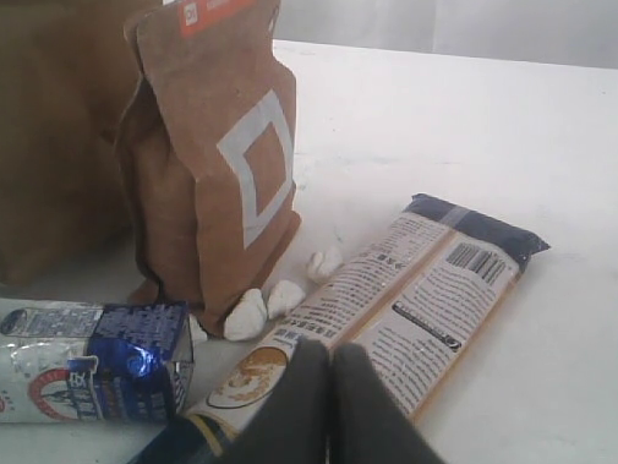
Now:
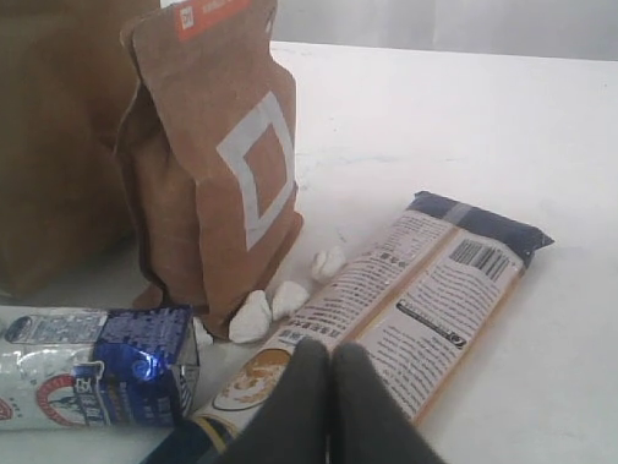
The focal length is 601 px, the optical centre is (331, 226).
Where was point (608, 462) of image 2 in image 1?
out of view
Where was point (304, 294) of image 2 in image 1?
[300, 293]
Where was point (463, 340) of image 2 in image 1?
[458, 343]
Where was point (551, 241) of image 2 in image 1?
[547, 247]
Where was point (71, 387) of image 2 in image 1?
[65, 381]
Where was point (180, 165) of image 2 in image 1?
[180, 161]
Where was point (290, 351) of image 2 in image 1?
[286, 350]
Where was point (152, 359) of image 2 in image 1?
[147, 355]
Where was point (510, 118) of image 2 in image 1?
[510, 123]
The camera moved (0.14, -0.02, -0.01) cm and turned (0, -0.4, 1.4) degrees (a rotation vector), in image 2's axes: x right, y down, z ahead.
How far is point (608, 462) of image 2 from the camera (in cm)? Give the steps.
Match in image 1: out of view, so can't triangulate
Depth by eye ~ 29.0 cm
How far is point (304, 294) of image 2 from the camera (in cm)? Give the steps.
Match in image 1: (300, 293)
Lens distortion: small
With the camera's turn undone = (300, 293) rotated by (0, 0.4, -1.4) degrees = (306, 294)
Disparity in x = 306 - 304 = 2 px, too small to triangulate
Depth by eye ~ 36.7 cm
